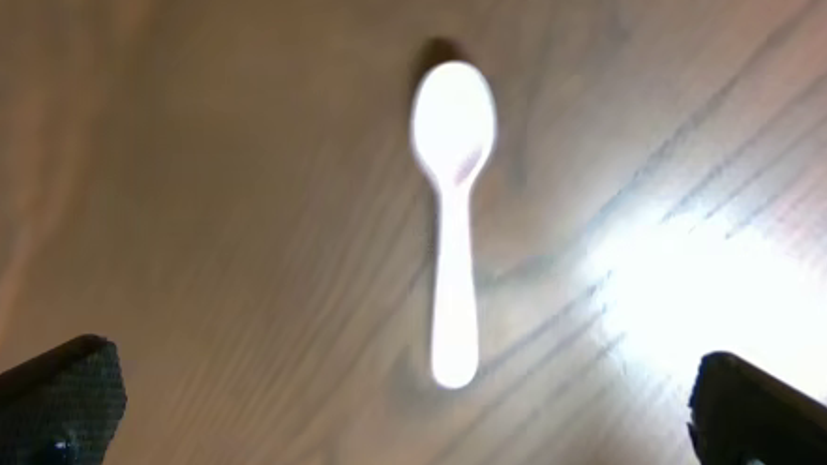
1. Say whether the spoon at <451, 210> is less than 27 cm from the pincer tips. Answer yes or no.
yes
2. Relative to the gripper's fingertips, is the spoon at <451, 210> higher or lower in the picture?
higher
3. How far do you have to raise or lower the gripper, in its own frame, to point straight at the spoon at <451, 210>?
5.8 cm down
